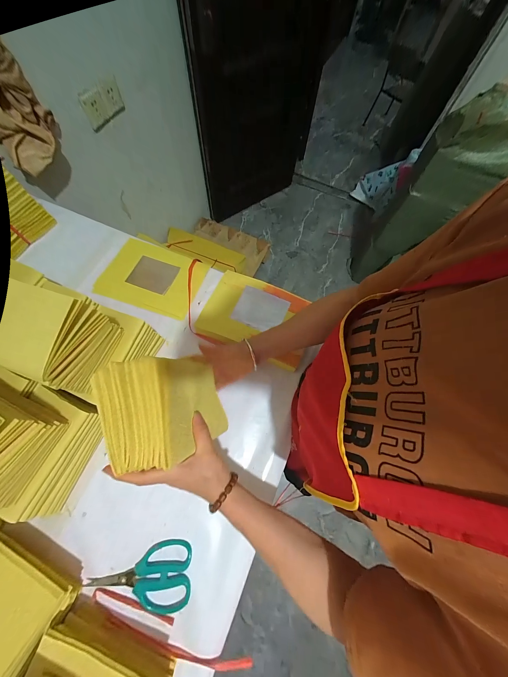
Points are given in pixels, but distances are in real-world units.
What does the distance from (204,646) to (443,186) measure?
1487mm

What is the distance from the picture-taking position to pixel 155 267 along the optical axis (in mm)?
568

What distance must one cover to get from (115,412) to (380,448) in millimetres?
263

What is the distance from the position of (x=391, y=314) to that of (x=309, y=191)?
2.25m

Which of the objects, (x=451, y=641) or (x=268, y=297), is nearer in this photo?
(x=451, y=641)

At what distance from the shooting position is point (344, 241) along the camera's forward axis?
1911mm

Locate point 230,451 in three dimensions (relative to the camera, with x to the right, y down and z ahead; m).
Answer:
(-0.043, 0.208, 0.428)

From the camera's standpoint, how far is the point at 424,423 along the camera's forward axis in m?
0.17

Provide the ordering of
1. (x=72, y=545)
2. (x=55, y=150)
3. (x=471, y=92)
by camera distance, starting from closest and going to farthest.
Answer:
(x=72, y=545)
(x=55, y=150)
(x=471, y=92)

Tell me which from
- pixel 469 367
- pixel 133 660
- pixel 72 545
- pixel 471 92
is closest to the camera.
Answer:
pixel 469 367

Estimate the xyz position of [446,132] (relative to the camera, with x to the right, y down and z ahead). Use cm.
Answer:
(75.5, -80.8, 91.2)

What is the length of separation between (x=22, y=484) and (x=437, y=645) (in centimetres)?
47.1

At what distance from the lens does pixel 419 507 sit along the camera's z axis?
151 mm

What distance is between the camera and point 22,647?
0.29m

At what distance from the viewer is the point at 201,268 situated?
1.896ft

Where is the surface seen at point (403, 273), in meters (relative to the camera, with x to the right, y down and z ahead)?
(0.166, -0.072, 0.257)

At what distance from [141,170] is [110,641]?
64.07 inches

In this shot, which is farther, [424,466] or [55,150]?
[55,150]

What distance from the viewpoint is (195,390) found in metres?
0.33

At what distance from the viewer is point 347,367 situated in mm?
240

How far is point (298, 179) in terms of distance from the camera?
2.02 metres

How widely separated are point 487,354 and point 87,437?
1.654 ft

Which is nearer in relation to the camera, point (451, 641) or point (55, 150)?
point (451, 641)
